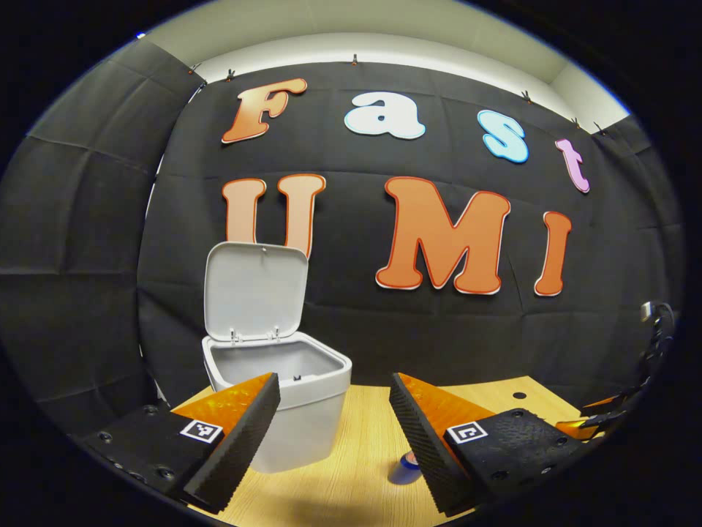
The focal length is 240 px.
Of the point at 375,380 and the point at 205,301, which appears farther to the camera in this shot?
the point at 375,380

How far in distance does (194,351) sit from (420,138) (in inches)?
41.80

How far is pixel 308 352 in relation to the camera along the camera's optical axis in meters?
0.447

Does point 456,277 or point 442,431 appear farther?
point 456,277

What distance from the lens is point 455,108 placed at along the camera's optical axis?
0.563 metres

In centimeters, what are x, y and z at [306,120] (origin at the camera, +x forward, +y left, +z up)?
(60.4, 13.2, 51.7)

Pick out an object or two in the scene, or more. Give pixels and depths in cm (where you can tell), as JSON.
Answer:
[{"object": "pale grey desktop bin", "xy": [306, 417], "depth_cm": 27.2}, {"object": "blue pop can", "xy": [406, 467]}]

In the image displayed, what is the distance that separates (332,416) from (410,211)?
0.543 m

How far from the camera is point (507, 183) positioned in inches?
22.25

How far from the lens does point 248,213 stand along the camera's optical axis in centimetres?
61.8

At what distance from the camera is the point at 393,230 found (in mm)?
591

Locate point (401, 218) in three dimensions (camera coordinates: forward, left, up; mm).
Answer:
(579, -129, 130)

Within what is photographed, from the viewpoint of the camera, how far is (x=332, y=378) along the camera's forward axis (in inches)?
11.62

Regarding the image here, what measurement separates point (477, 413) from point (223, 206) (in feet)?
2.524

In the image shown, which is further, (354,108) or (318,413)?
(354,108)

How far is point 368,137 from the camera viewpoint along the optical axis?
0.584 meters

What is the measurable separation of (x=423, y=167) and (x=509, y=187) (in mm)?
290

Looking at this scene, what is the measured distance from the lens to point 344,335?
620 mm
